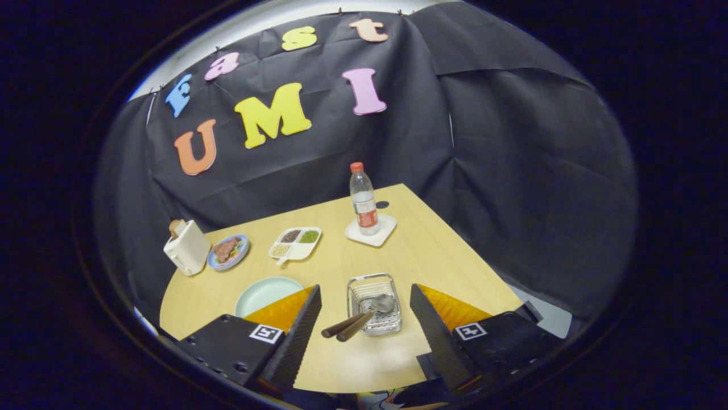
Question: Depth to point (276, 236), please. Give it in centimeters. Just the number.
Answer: 62.9

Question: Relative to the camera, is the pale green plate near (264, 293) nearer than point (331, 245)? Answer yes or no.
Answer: yes

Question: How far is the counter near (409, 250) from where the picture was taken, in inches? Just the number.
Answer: 17.8

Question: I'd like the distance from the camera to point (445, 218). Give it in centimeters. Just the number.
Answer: 112.4

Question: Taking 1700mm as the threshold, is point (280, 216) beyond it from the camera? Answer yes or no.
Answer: no

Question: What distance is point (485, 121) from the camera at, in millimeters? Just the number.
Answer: 622

